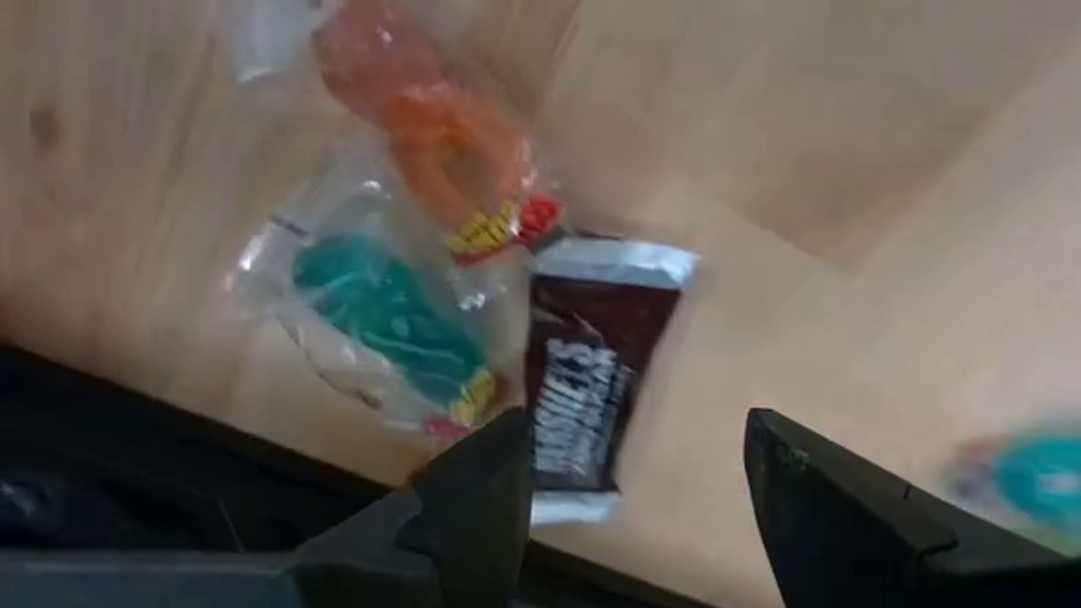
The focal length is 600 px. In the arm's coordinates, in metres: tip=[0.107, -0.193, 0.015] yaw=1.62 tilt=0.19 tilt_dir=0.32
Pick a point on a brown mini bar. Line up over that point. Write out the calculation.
Brown mini bar: at (585, 384)
Going straight down, the gripper lands at: (632, 363)
Gap right in the image ≈ -0.010 m
Gap up in the image ≈ -0.006 m
Image right, in the arm's axes = (cos(yaw), sin(yaw)) = (cos(1.62), sin(1.62)) = (-0.049, 0.999)
Image up, in the arm's axes = (-sin(yaw), cos(yaw)) = (-0.999, -0.049)
Move = gap right · image right + gap up · image up = -0.010 · (-0.049, 0.999) + (-0.006) · (-0.999, -0.049) = (0.006, -0.010) m
Goal = tip + move = (0.107, -0.193) + (0.006, -0.010) = (0.113, -0.203) m
Distance to move = √(0.006² + (-0.010)²) = 0.012 m
Lined up to begin with (within 0.02 m)? 0.012 < 0.02, so yes
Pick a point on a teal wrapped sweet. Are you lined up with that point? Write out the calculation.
Teal wrapped sweet: at (377, 318)
Going straight down, the gripper lands at: (632, 363)
Gap right in the image ≈ -0.052 m
Gap up in the image ≈ 0.015 m
Image right, in the arm's axes = (cos(yaw), sin(yaw)) = (cos(1.62), sin(1.62)) = (-0.049, 0.999)
Image up, in the arm's axes = (-sin(yaw), cos(yaw)) = (-0.999, -0.049)
Move = gap right · image right + gap up · image up = -0.052 · (-0.049, 0.999) + 0.015 · (-0.999, -0.049) = (-0.012, -0.053) m
Goal = tip + move = (0.107, -0.193) + (-0.012, -0.053) = (0.095, -0.246) m
Distance to move = √((-0.012)² + (-0.053)²) = 0.054 m
Lined up (within 0.02 m)? 0.054 ≥ 0.02, so no
